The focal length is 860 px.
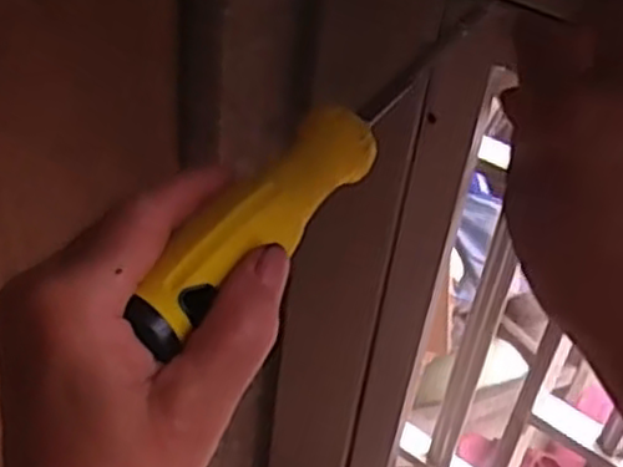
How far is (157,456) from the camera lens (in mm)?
226

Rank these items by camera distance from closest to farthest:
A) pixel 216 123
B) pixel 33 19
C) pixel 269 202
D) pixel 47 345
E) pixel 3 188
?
1. pixel 47 345
2. pixel 269 202
3. pixel 33 19
4. pixel 3 188
5. pixel 216 123

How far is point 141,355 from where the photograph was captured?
0.775 ft

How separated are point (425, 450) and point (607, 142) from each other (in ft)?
1.12

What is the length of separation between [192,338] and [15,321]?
49mm

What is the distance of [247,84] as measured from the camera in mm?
427

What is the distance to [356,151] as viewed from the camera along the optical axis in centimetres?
29.2

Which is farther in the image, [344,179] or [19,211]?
[19,211]

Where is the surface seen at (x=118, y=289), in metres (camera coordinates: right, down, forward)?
(-0.053, 0.015, 0.232)

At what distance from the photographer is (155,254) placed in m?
0.24

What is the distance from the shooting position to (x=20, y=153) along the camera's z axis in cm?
36.5

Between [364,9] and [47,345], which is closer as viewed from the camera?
[47,345]

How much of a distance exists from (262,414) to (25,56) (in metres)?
0.38

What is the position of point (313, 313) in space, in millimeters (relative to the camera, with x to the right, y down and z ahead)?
(1, 54, 589)

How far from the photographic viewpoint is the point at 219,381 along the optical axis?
23.5 centimetres

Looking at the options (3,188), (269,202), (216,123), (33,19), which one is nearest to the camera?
(269,202)

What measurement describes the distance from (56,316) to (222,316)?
0.05 meters

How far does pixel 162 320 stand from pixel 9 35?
154mm

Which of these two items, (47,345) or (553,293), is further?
(553,293)

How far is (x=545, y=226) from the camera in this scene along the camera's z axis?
0.29m

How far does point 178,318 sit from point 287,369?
36.7 centimetres

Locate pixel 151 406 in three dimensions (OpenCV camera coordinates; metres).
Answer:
(-0.044, 0.047, 0.231)

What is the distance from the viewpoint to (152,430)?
227 millimetres
